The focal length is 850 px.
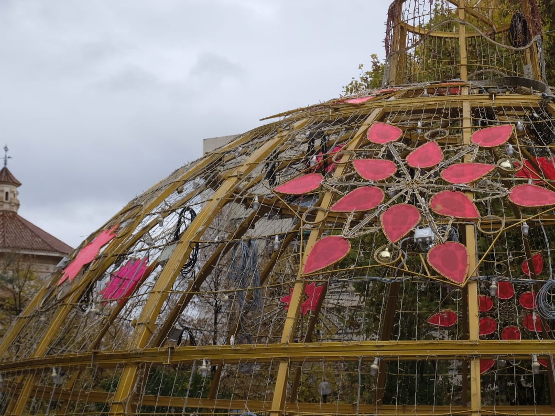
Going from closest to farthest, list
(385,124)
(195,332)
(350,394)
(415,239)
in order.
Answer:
(415,239) < (385,124) < (195,332) < (350,394)

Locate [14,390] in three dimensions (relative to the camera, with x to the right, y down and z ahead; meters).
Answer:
(-2.43, 1.68, 8.03)

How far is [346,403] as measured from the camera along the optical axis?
951 centimetres

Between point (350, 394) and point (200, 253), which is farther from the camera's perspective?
point (350, 394)

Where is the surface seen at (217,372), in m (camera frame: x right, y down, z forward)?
(-0.72, 1.97, 10.26)

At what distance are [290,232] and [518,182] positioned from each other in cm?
216

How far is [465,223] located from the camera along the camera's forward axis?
636 cm

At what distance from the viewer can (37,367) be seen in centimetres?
744

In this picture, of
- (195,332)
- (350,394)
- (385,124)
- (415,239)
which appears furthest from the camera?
(350,394)

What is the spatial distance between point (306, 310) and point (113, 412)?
4.53 m

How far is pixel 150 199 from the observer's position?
29.3 ft

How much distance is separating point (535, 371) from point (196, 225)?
10.5ft

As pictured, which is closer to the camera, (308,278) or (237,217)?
(308,278)

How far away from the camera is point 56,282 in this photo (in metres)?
8.97

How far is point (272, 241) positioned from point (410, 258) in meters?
3.95

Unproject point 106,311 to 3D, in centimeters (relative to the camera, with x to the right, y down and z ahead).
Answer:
(-164, 99, 825)

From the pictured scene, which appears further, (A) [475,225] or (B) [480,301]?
(B) [480,301]

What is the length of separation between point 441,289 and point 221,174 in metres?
3.65

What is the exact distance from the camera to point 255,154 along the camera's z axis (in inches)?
319

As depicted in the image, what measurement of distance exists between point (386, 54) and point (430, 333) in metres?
4.69

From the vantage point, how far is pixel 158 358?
6532mm

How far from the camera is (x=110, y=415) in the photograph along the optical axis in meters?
6.44

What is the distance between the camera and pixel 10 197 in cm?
6276
